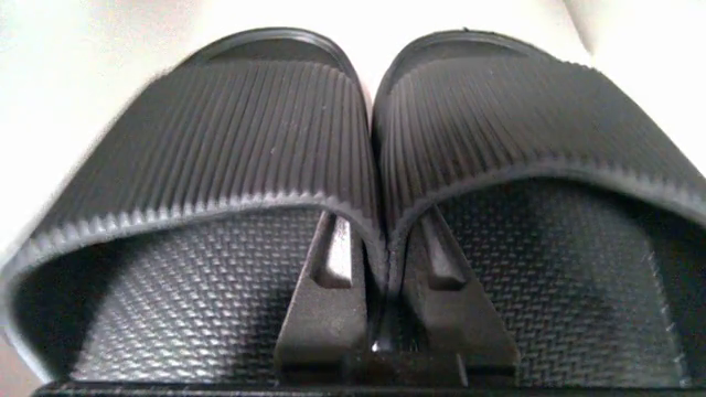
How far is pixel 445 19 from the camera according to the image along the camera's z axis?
0.251 m

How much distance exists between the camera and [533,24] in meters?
0.247

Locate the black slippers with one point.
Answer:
[265,143]
